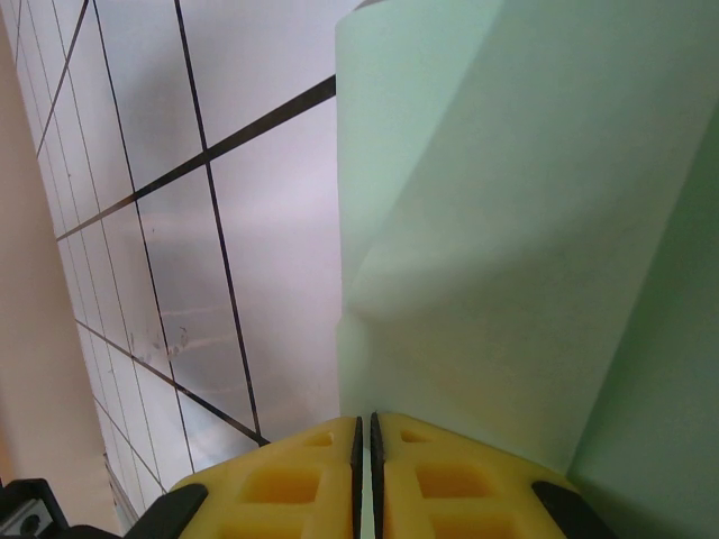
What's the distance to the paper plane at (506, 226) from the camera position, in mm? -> Approximately 65 millimetres.
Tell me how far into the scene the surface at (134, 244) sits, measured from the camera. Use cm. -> Approximately 24.4 centimetres.
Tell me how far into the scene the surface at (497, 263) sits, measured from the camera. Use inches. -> Approximately 2.7 inches.
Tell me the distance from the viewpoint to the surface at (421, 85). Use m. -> Approximately 0.072 metres.
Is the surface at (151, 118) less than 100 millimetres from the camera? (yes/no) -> No.
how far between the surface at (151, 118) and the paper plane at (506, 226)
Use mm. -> Approximately 168 millimetres.
